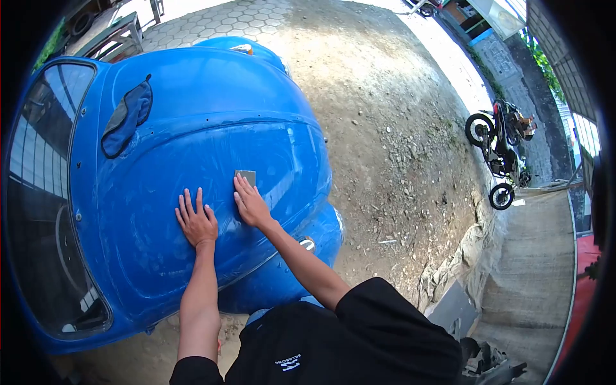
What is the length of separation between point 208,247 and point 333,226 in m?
0.58

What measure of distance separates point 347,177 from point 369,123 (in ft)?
2.06

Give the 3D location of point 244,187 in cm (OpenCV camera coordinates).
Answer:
(-17.6, -3.7, 54.6)

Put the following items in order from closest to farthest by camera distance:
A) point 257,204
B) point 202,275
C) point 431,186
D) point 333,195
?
point 202,275 → point 257,204 → point 333,195 → point 431,186

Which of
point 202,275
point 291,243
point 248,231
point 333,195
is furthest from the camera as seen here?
point 333,195

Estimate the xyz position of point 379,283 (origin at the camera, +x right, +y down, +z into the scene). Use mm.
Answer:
(132, 150, 318)

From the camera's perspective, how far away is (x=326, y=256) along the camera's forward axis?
851mm

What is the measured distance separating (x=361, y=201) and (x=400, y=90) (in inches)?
61.86

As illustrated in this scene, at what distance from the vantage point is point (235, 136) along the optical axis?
1.858 feet

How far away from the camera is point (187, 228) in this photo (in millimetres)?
449

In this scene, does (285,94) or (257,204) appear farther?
(285,94)

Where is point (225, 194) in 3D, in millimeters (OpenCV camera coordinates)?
(-230, -17, 533)

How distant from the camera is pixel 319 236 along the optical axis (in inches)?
32.53

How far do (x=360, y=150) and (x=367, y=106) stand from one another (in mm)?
529

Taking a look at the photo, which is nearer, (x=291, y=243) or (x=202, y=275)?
(x=202, y=275)

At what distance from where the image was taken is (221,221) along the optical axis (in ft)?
1.71

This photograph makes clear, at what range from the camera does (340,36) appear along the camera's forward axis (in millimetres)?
1789

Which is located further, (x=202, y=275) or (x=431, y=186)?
(x=431, y=186)

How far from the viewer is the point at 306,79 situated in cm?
160.2

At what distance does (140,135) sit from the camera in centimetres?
39.6

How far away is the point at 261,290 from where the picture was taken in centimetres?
68.2

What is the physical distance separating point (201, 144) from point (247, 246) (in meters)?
0.34

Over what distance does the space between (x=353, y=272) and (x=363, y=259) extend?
144mm
